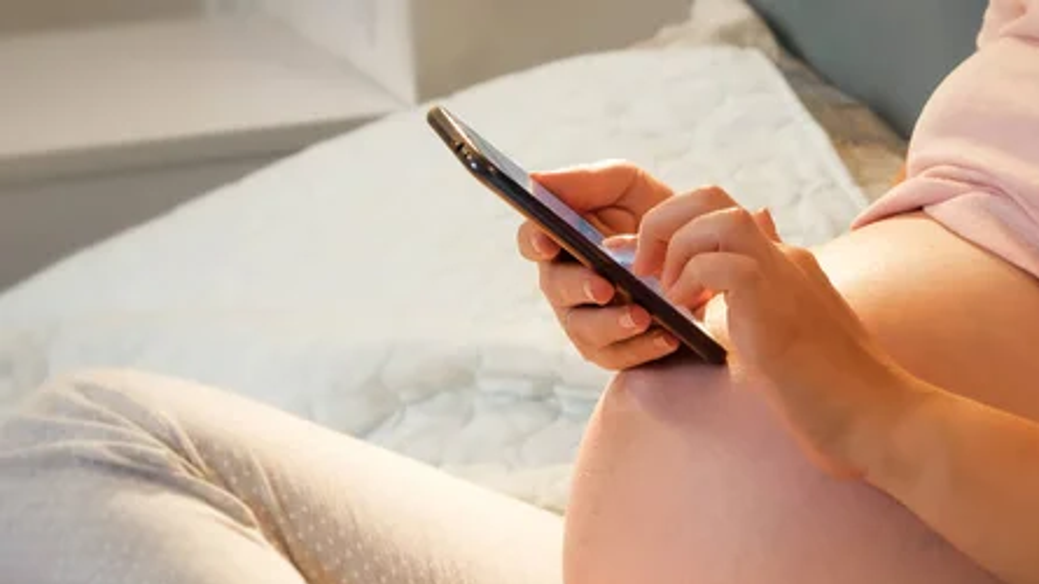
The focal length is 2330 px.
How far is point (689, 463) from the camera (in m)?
0.935
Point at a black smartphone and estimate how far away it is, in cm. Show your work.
Location: (570, 232)
Edge pixels: (428, 113), (722, 360)
Size in pixels = √((722 − 428)² + (360 − 113)²) = 384 px
True size ≈ 15.0 cm
Depth = focal length × true size ÷ size in pixels = 2330 × 15.0 ÷ 384 = 91.0 cm
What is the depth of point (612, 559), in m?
0.952
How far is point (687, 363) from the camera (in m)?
0.959
